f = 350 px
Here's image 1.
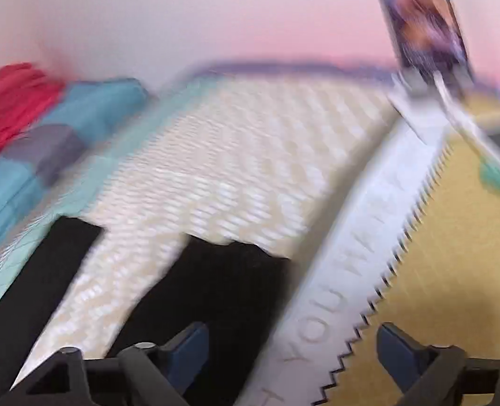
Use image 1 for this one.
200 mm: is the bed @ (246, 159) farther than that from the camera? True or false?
True.
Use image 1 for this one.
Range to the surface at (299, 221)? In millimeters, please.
312
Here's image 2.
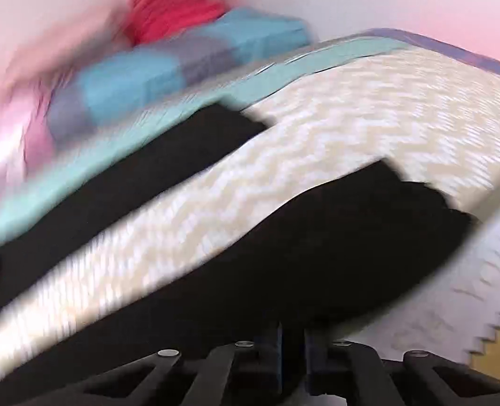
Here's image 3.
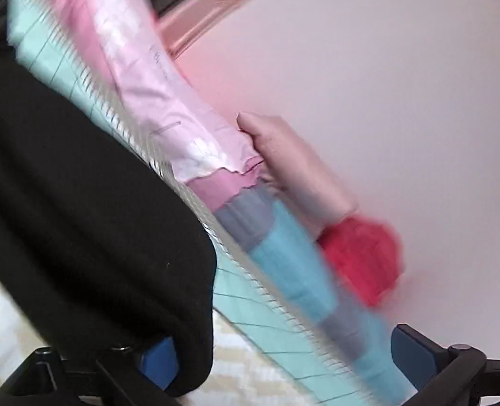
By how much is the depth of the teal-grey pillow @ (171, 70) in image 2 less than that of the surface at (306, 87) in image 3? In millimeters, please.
534
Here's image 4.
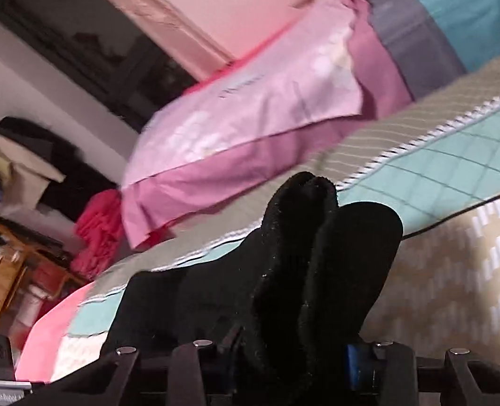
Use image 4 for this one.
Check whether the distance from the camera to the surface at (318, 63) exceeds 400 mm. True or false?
True.
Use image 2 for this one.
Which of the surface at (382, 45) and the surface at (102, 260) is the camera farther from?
surface at (382, 45)
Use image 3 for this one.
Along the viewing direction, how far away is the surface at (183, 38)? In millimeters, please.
1455
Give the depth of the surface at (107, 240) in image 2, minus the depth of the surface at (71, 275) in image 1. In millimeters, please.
-50
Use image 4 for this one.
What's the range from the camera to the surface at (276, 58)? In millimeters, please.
927
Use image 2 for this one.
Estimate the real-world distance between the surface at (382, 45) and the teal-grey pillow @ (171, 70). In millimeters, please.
535
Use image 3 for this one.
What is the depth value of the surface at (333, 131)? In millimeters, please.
1381
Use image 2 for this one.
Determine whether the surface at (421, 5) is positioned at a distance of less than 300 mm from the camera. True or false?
False.
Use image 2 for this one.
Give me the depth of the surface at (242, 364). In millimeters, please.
88
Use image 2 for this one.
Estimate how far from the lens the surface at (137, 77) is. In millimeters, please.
843
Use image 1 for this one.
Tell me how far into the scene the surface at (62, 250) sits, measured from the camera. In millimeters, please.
389
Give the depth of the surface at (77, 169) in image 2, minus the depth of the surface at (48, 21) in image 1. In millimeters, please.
-593
